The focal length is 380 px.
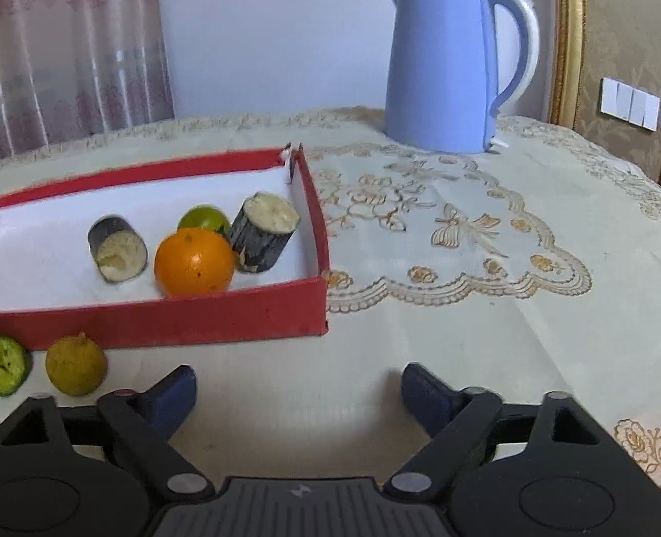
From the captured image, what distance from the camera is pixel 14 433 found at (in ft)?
0.185

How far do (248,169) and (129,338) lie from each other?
194 millimetres

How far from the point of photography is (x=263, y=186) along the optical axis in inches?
12.49

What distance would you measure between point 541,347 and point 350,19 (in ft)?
3.407

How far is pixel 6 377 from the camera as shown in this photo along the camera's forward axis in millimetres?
132

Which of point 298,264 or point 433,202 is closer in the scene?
point 298,264

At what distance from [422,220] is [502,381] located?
15.3 centimetres

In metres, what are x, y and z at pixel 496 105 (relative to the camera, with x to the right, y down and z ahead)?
(0.208, -0.201, 0.410)

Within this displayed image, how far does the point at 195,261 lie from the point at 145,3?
4.381 ft

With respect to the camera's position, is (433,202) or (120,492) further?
(433,202)

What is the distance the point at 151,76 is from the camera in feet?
3.690

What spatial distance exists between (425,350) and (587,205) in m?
0.297

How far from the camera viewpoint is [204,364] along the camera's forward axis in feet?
0.544

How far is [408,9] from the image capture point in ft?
1.255

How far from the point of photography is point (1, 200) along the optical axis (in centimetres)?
26.9

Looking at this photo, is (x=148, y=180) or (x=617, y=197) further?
(x=617, y=197)

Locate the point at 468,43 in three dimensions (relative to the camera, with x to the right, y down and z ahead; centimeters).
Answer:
(16.8, -26.6, 37.4)

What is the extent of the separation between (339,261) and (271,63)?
1028mm

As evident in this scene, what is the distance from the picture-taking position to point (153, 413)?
0.093 meters

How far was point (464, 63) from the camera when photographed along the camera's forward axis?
1.271 feet

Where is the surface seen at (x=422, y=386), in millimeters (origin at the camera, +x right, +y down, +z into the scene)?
(30, 38, 117)

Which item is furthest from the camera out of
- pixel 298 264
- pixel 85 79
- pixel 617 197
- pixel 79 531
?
pixel 85 79

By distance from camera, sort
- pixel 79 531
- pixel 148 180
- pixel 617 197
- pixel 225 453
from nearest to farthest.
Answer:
1. pixel 79 531
2. pixel 225 453
3. pixel 148 180
4. pixel 617 197
